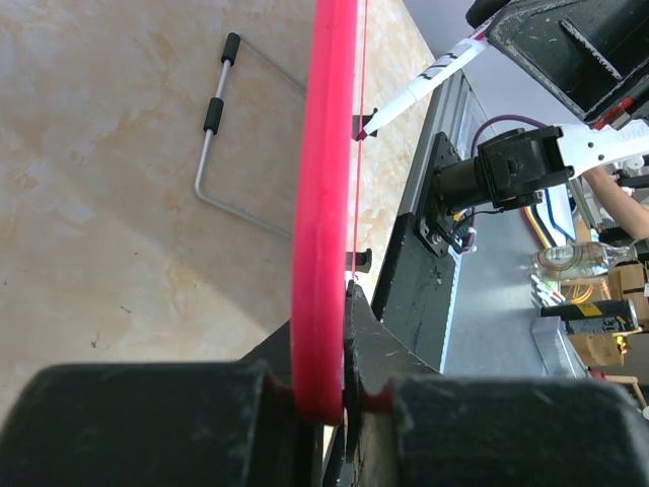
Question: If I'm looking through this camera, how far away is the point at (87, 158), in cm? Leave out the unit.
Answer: 22.2

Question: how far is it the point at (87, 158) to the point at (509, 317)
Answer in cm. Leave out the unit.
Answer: 64.4

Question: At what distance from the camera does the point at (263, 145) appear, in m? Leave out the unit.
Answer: 0.327

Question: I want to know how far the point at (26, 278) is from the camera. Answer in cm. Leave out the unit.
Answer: 19.1

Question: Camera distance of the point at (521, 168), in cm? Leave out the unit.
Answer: 44.9

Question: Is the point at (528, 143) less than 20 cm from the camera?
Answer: no

